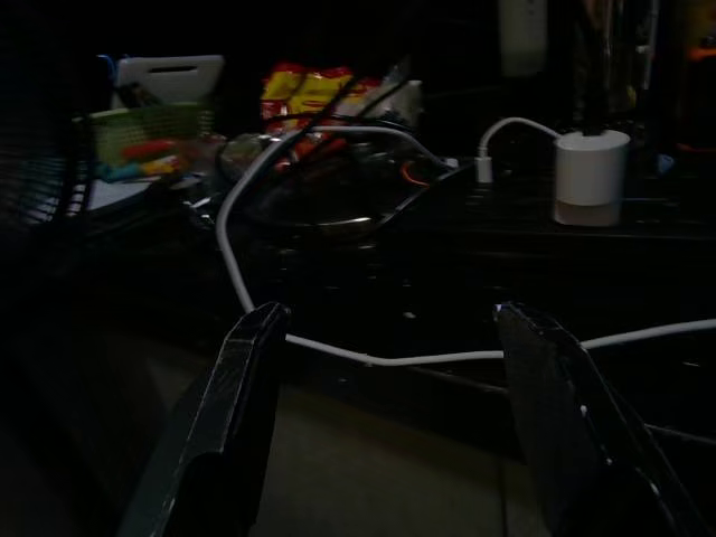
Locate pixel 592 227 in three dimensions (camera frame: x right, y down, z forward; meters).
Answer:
(0.130, -0.021, 0.257)

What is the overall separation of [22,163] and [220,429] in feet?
1.49

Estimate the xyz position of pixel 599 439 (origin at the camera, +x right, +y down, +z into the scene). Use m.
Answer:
(0.035, 0.026, 0.066)

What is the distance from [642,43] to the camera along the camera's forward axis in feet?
1.26

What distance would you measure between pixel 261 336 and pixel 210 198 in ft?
1.52

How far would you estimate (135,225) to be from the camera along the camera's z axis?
0.55 metres

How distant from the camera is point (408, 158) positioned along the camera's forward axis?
1.508 feet

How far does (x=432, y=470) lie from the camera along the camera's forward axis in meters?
0.29

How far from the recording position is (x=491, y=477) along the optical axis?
26.3 cm

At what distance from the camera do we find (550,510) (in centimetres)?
7.7

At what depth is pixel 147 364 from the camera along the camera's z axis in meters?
0.48

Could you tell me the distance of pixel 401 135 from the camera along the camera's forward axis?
0.46 m

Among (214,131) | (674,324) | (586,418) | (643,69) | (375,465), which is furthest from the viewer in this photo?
(214,131)

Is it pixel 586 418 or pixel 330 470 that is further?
pixel 330 470

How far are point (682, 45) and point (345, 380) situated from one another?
16.12 inches

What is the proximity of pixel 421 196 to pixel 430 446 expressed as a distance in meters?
0.18

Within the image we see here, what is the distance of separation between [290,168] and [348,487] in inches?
12.83

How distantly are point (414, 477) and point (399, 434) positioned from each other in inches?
1.50

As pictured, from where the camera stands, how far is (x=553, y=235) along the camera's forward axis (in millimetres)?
264

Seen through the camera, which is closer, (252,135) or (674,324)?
(674,324)

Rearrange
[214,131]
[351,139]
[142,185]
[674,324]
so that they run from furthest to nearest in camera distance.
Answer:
1. [214,131]
2. [142,185]
3. [351,139]
4. [674,324]

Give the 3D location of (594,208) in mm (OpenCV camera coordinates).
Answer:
(127, -30, 249)

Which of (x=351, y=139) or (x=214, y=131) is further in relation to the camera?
(x=214, y=131)
